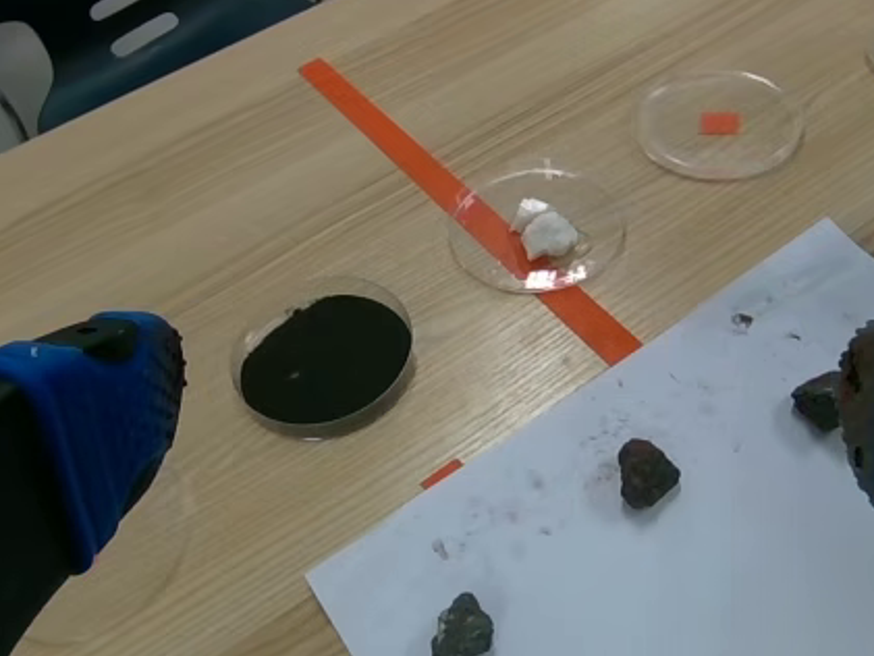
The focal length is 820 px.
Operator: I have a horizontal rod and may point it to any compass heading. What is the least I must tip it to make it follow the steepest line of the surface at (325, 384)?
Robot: about 3 deg
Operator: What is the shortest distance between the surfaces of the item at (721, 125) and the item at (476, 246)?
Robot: about 1.5 inches
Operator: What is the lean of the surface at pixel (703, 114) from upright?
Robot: about 89 deg
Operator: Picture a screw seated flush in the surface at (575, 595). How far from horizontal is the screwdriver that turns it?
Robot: about 89 deg
